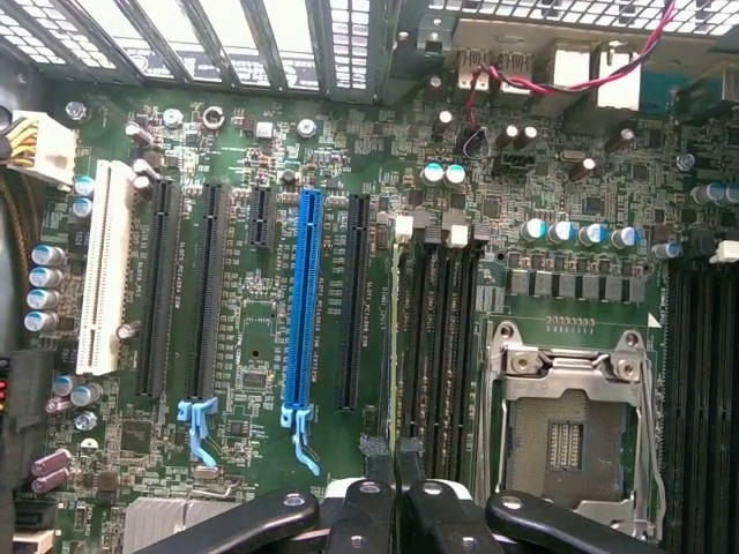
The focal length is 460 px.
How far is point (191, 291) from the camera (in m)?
0.194
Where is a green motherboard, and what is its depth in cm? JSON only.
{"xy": [241, 150], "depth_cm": 19.8}
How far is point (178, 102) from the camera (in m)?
0.198
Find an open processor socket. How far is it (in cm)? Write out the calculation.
Position in the image: (565, 427)
Opposite edges: (480, 422), (654, 435)
Size in the image = √((654 − 480)² + (435 − 422)²) = 174 px
True size ≈ 7.6 cm
Depth = focal length × true size / size in the image = 460 × 7.6 / 174 = 20.1 cm
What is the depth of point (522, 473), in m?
0.193
